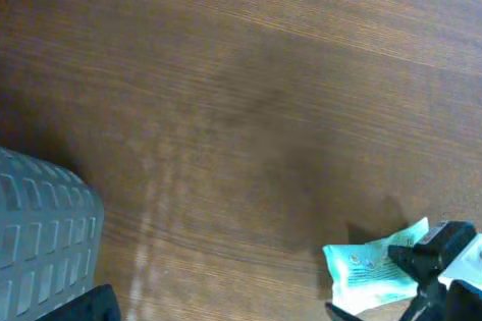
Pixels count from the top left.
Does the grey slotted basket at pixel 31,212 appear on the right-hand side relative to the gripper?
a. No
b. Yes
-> a
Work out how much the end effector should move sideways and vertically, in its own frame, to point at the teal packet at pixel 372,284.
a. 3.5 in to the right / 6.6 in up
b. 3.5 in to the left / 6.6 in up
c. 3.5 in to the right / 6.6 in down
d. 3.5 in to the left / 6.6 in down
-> c
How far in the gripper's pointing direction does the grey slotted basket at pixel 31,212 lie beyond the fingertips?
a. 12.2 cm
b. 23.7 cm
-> a
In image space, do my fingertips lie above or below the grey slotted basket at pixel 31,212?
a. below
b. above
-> a
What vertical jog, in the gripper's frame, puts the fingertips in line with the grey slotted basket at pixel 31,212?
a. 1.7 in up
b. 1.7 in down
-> b
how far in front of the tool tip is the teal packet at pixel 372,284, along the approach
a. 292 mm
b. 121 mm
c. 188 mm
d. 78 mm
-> c
